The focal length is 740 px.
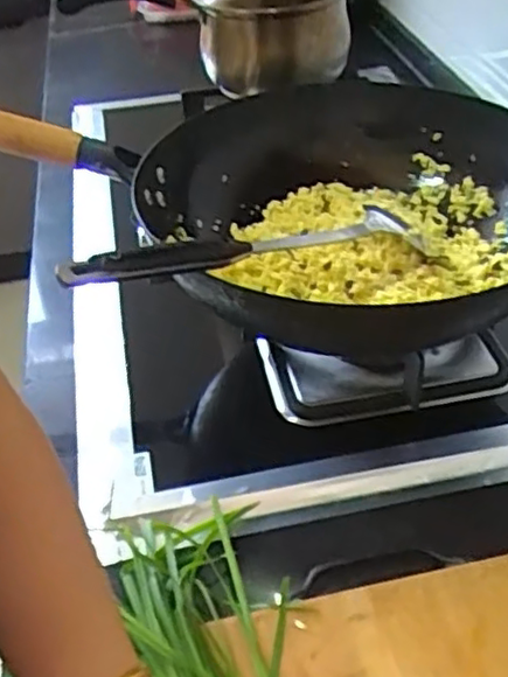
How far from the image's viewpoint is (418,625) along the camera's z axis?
0.451 m

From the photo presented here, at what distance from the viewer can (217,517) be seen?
20.85 inches

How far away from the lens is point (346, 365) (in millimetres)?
635

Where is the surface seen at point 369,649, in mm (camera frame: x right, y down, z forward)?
(68, 184, 441)

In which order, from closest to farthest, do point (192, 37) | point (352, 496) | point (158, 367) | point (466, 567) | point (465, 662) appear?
point (465, 662)
point (466, 567)
point (352, 496)
point (158, 367)
point (192, 37)

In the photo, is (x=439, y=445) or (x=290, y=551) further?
(x=439, y=445)

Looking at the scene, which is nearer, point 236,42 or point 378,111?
point 378,111

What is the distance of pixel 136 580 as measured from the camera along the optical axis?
481mm

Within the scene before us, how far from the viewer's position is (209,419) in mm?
782

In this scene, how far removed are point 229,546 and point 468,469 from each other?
0.188 meters

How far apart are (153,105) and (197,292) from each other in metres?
0.668

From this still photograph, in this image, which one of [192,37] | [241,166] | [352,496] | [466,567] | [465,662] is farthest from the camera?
[192,37]

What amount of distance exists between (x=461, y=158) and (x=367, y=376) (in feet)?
0.736

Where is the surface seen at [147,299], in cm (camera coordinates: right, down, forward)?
(-10.8, -4.0, 75.9)

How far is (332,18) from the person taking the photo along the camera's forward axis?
79.7cm

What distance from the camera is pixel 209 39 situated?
0.865 m

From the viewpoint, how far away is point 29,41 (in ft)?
5.045

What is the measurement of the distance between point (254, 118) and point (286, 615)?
43.8 centimetres

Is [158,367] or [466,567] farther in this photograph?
[158,367]

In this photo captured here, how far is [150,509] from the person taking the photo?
54.4 cm

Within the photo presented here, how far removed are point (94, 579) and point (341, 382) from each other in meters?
0.321

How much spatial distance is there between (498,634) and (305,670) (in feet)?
0.383

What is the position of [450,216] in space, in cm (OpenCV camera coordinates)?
(17.9, -11.1, 67.8)
